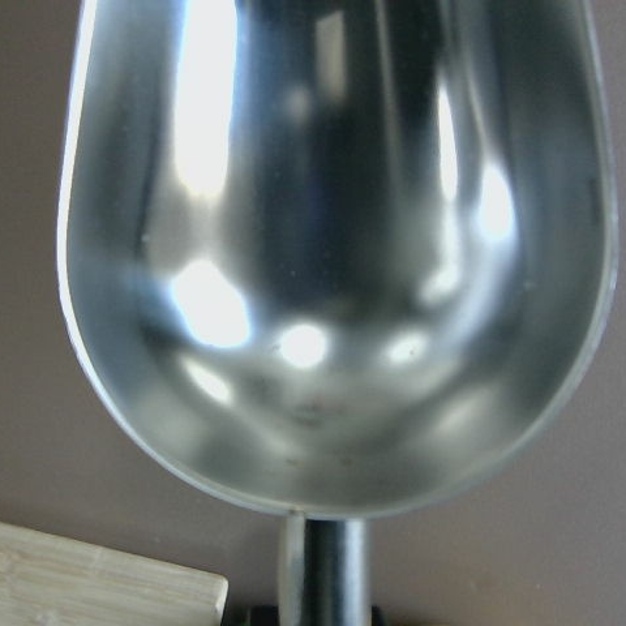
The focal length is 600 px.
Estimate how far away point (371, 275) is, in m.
0.106
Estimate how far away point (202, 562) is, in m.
0.212
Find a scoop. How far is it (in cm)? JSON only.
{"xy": [338, 209], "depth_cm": 10.5}
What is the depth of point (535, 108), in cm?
10.8
